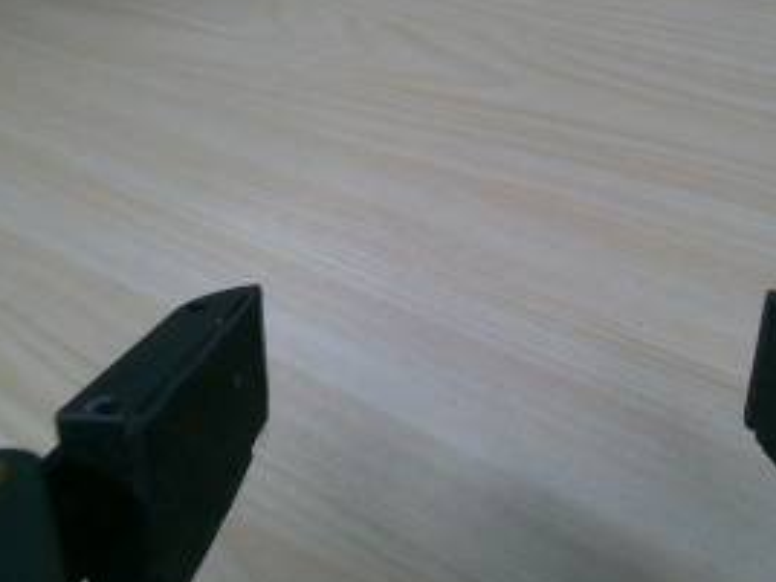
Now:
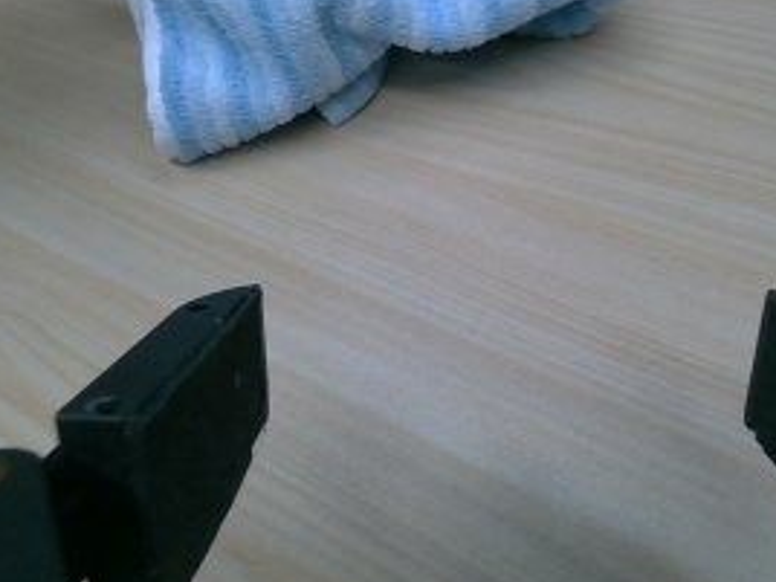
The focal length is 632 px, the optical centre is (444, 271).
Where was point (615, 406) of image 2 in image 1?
[577, 384]
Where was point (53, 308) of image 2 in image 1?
[38, 298]
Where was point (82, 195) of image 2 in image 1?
[67, 191]
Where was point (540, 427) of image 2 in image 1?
[505, 404]
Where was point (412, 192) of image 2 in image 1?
[387, 185]
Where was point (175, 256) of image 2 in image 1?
[157, 248]
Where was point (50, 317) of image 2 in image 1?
[36, 307]
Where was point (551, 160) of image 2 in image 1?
[521, 154]
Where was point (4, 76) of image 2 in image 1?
out of view
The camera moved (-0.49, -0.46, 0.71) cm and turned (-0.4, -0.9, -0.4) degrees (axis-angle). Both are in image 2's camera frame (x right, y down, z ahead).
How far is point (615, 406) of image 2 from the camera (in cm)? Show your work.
Same point in image 1: (577, 384)
Lens distortion: small
Corrected for the turn = (577, 384) rotated by (0.4, 0.9, 0.4) degrees = (586, 381)
Parallax in x = 586 - 615 = -29 px
Pixels from centre = 586 - 444 = 142 px
Depth = (focal length * move right - pixels from centre * move ahead) / parallax = (632 * (-0.49) - 142 * 0.71) / (-29) = (-309.68 - 100.82) / (-29) = -410.5 / (-29) = 14.2 cm
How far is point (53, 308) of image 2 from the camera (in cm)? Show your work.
Same point in image 1: (38, 298)
Lens distortion: small
Corrected for the turn = (38, 298) rotated by (0.4, 0.9, 0.4) degrees = (52, 291)
Parallax in y = 291 - 308 = -17 px
Pixels from centre = 291 - 271 = 20 px
Depth = (focal length * move down - pixels from centre * move ahead) / parallax = (632 * (-0.46) - 20 * 0.71) / (-17) = (-290.72 - 14.2) / (-17) = -304.92 / (-17) = 17.9 cm
